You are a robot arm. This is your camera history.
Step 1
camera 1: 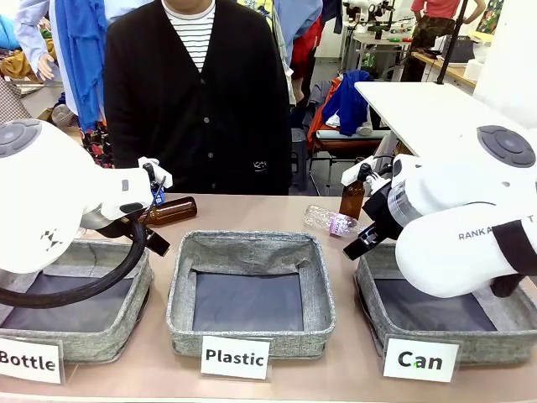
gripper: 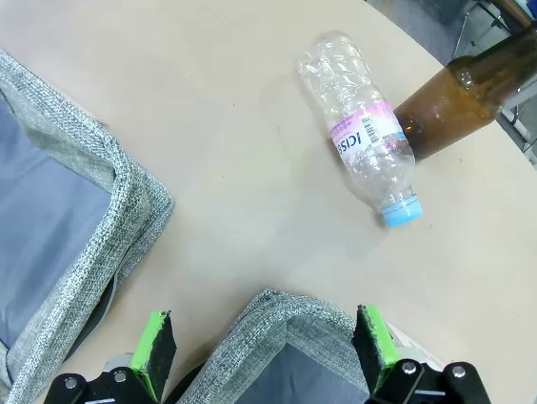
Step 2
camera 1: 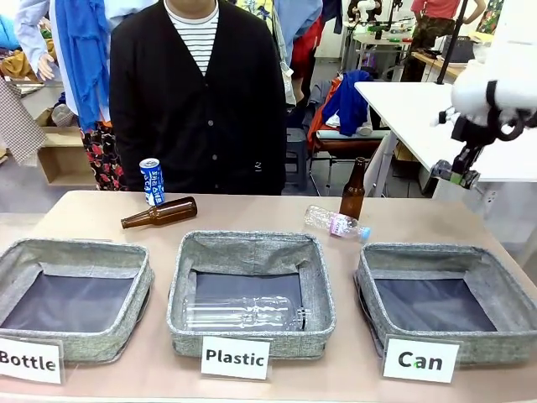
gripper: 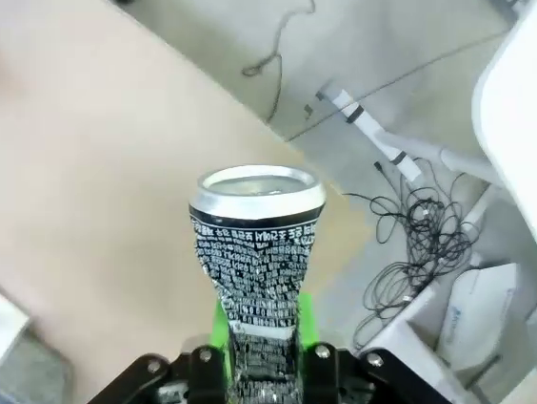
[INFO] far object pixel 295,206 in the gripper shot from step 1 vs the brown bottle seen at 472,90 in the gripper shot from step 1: pixel 295,206 in the gripper shot from step 1
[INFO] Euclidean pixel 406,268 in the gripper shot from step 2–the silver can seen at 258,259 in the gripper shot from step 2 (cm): 135
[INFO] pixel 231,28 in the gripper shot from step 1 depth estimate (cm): 31
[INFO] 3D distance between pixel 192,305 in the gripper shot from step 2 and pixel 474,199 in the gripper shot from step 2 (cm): 136
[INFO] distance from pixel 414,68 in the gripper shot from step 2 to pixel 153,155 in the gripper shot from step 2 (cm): 111
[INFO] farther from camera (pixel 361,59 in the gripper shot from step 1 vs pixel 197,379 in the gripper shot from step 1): pixel 361,59 in the gripper shot from step 1
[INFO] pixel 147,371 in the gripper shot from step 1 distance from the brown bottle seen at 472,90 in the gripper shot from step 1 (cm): 25
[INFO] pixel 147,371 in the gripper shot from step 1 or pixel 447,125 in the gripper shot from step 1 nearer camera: pixel 147,371 in the gripper shot from step 1
